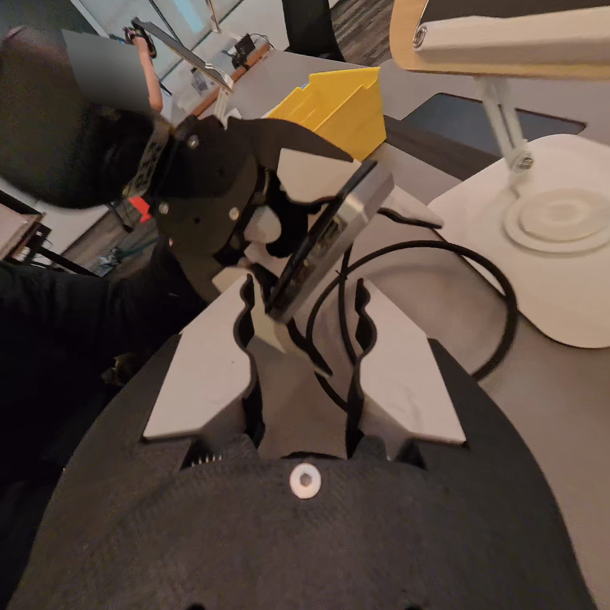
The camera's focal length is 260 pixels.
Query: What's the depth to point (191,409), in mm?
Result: 67 mm
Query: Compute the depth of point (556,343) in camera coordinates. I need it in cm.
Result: 20.4 cm
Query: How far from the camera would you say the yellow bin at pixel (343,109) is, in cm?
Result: 37.8 cm
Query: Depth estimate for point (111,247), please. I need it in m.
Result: 3.480 m
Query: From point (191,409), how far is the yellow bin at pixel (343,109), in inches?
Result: 17.8 in
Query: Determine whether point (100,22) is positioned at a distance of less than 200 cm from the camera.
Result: No
